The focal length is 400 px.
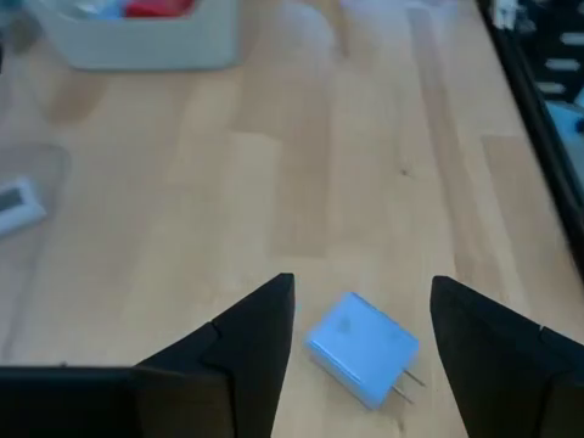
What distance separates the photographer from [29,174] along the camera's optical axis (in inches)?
14.03

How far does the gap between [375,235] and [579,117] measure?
1.584 m

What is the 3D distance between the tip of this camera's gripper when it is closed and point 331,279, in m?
0.179

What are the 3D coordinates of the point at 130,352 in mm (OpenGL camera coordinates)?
(-104, -87, -263)

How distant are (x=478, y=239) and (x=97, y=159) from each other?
332mm

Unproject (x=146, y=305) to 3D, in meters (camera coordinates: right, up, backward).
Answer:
(-0.100, -0.061, -0.281)

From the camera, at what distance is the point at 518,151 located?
13.77 inches

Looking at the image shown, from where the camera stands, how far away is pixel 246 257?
0.299 metres

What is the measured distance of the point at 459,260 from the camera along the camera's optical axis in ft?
0.948

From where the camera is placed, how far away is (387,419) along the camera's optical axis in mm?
231

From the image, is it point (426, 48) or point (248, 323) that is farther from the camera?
point (426, 48)

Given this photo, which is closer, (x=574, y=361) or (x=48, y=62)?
(x=574, y=361)

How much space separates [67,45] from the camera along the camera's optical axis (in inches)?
16.32

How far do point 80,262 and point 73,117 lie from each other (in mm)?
169

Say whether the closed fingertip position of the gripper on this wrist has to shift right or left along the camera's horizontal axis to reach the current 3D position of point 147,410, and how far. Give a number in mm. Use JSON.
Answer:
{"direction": "left", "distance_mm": 33}

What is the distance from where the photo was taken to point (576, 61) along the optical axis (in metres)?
0.565

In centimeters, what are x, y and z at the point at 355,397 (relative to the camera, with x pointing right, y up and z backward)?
(3.9, -10.9, -23.7)

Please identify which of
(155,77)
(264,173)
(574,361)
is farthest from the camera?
(155,77)

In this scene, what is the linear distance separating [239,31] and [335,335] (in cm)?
39.1

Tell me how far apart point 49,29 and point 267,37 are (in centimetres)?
21.9

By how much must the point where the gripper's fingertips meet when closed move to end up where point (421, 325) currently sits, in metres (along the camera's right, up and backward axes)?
(0.070, -0.053, -0.154)

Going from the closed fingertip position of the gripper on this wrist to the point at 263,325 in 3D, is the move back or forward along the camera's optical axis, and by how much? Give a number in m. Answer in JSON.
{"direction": "back", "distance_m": 0.033}

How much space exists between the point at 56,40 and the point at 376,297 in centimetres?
39.8

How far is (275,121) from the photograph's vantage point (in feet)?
1.261

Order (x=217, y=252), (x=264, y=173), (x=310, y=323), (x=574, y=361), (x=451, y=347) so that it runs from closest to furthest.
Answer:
(x=574, y=361), (x=451, y=347), (x=310, y=323), (x=217, y=252), (x=264, y=173)

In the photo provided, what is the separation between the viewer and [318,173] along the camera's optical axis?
34.3 centimetres

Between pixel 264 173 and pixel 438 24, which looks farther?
pixel 438 24
